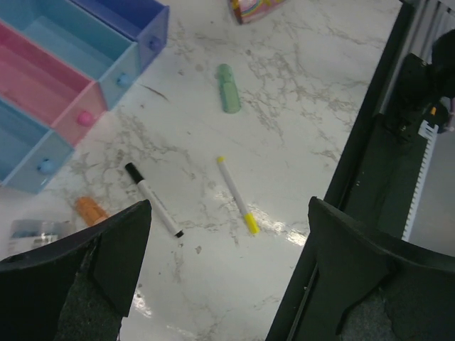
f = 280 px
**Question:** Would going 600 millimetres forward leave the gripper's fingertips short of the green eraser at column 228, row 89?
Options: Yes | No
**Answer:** No

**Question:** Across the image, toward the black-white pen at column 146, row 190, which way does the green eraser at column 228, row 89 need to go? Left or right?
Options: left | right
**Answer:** left

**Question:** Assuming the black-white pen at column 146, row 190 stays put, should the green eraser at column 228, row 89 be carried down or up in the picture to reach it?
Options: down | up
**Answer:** down

